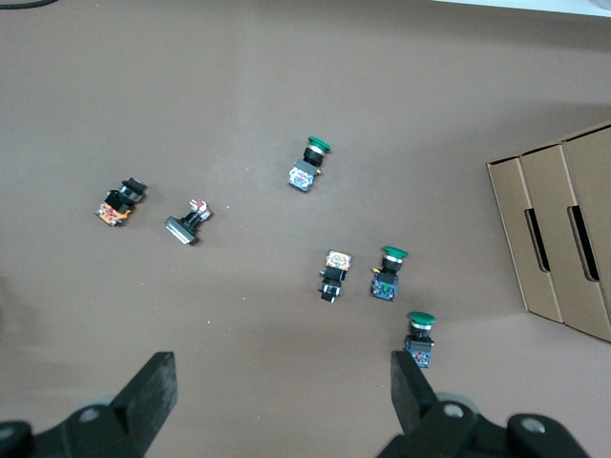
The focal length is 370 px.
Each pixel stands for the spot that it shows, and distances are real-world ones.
Tell me how far it is between the spot at pixel (x=505, y=186) and the spot at pixel (x=594, y=148).
=> about 17.3 cm
Camera-to-spot at pixel (x=553, y=65) range?
=> about 57.5 cm
Give the 3D distance separating the spot at pixel (x=553, y=65) and the spot at pixel (x=267, y=426).
=> about 72.6 cm
Let me know the depth of the spot at pixel (x=594, y=148).
=> about 37.1 cm
